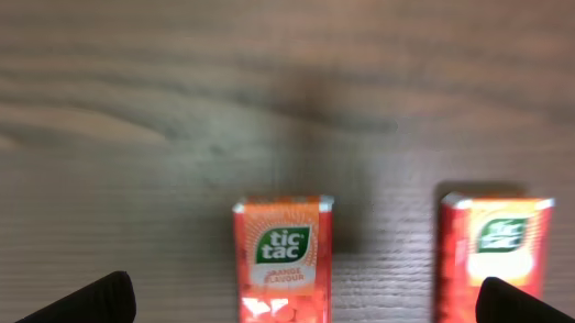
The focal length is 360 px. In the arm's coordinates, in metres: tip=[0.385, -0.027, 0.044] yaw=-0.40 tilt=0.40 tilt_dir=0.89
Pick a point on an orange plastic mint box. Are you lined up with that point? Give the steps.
Orange plastic mint box: pixel (285, 224)
Where the gripper would land: (293, 248)
Gap right in the picture ≈ -0.003 m
Gap up in the picture ≈ 0.010 m
Picture right, in the arm's axes = (cos(yaw), sin(yaw)) = (cos(-0.40), sin(-0.40)) = (0.921, -0.389)
Picture up, in the arm's axes = (-sin(yaw), cos(yaw)) = (0.389, 0.921)
Move = gap right × picture right + gap up × picture up = -0.003 × (0.921, -0.389) + 0.010 × (0.389, 0.921) = (0.001, 0.010) m
Target = tip + move = (0.385, -0.027) + (0.001, 0.010) = (0.386, -0.017) m
Distance to move = √(0.001² + 0.010²) = 0.010 m
Lined up (within 0.02 m)? 0.010 < 0.02, so yes
